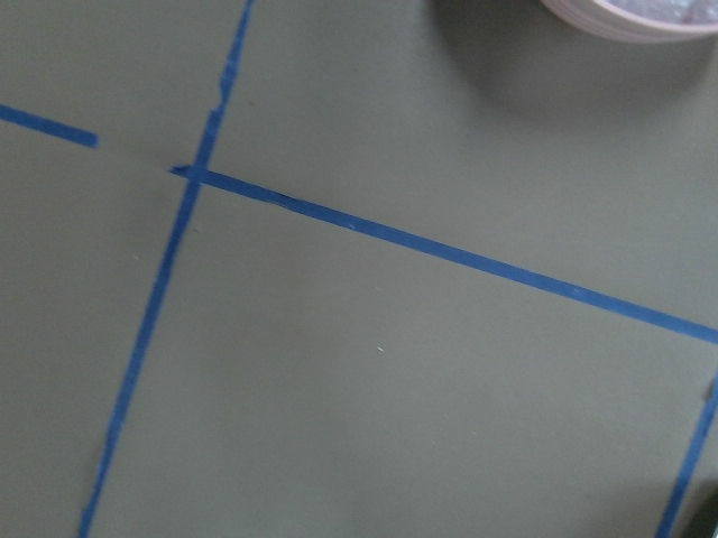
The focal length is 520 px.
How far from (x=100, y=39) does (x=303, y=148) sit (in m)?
0.155

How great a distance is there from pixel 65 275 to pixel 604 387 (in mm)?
387

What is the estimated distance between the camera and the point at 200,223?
35.9cm

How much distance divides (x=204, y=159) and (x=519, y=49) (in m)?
0.229

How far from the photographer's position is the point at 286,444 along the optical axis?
0.368 meters

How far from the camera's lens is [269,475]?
36.9cm

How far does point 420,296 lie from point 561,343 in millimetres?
106

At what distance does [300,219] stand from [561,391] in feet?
0.729

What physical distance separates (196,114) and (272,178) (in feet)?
0.219

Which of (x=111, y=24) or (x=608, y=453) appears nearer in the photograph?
(x=111, y=24)

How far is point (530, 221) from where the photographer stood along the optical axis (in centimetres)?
36.3

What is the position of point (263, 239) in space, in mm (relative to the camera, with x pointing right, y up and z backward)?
(-68, 20, -361)

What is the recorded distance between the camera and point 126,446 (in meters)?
0.367

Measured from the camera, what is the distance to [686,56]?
0.358 m

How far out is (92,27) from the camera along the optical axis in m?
0.350

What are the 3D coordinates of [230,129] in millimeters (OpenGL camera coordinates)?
(-89, 95, -356)

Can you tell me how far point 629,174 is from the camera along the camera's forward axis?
0.362m

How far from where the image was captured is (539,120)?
359 mm

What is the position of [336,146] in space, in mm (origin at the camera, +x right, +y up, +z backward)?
(-17, 84, -358)
